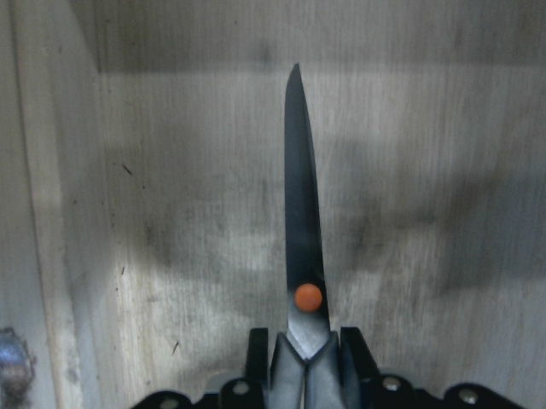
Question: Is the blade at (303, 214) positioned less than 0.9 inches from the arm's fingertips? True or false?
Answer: False

